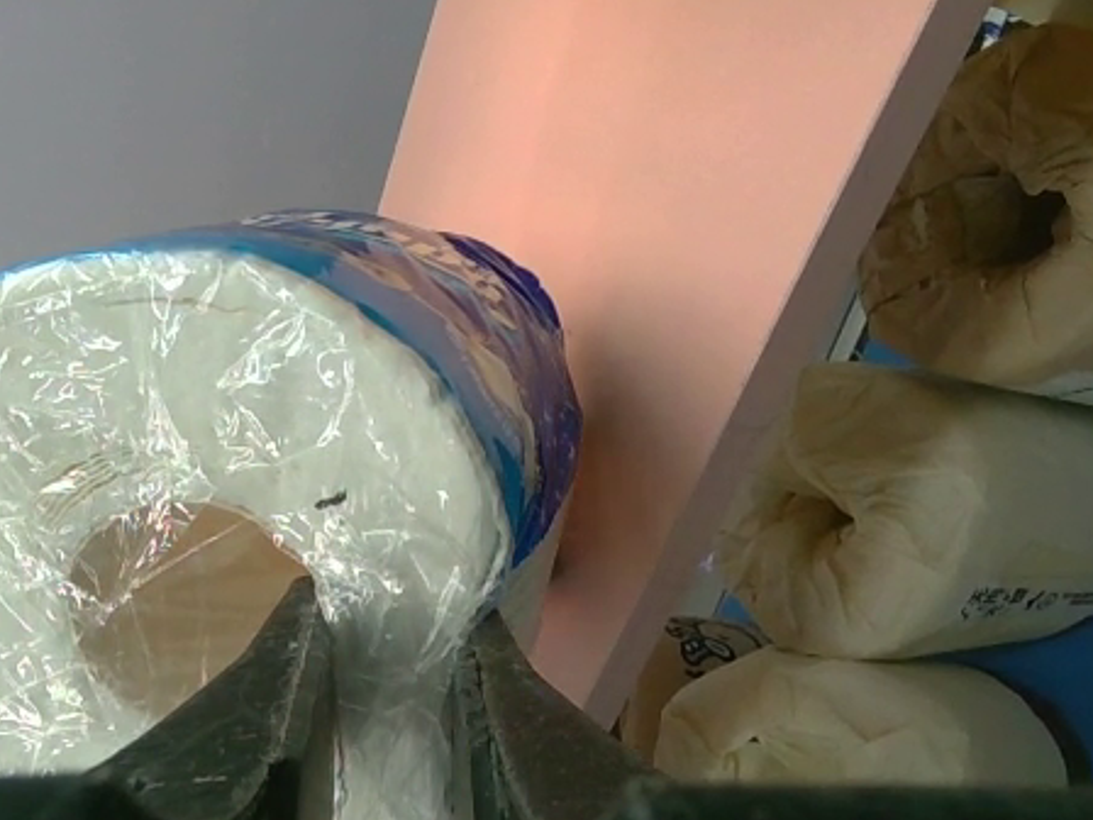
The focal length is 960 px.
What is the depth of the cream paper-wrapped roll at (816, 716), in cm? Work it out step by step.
True span ≈ 13.3 cm
Edge pixels: (665, 714), (1041, 720)
Span in pixels = √((1041 − 665)² + (720 − 714)²) = 376 px
Distance = focal length × true span ÷ span in pixels = 960 × 13.3 ÷ 376 = 34.0 cm
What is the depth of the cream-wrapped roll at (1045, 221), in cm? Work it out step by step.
True span ≈ 10.2 cm
Edge pixels: (1028, 389), (1066, 27)
Span in pixels = √((1066 − 1028)² + (389 − 27)²) = 364 px
Distance = focal length × true span ÷ span in pixels = 960 × 10.2 ÷ 364 = 26.9 cm
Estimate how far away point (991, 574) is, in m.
0.303
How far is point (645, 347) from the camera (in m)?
0.205
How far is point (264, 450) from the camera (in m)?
0.125
